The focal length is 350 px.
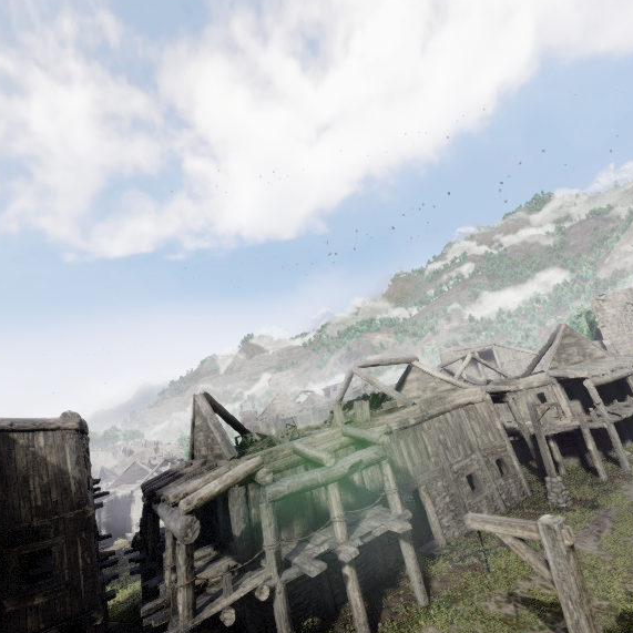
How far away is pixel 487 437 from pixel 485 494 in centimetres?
290

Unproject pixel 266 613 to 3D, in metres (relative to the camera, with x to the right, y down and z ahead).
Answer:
(-1.55, 9.41, 10.97)

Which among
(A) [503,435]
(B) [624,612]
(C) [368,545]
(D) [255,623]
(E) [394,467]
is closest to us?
(B) [624,612]

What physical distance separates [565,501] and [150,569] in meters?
18.1

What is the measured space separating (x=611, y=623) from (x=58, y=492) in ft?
50.4

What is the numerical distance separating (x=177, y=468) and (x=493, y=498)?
16.4m

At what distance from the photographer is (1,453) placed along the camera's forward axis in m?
10.3

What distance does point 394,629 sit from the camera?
33.0 feet

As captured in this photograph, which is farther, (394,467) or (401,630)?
(394,467)

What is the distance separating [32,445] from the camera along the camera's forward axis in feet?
35.2

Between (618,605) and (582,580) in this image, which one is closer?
(582,580)

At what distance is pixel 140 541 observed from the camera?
17.7m

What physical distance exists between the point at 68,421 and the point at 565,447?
2664 centimetres

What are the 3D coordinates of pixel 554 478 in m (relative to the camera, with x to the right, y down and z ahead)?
(11.34, 7.76, 16.31)

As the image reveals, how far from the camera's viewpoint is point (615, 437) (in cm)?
1959

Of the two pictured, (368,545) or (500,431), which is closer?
(368,545)

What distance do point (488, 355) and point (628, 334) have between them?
15904 mm

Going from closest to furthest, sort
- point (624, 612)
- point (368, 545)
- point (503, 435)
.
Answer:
point (624, 612) < point (368, 545) < point (503, 435)

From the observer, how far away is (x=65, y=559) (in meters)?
10.2

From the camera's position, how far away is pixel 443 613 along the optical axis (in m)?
9.87

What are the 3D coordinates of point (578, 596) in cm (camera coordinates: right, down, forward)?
(346, 373, 449)

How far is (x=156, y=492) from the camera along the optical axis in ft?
43.5

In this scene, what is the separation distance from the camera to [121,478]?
55004mm
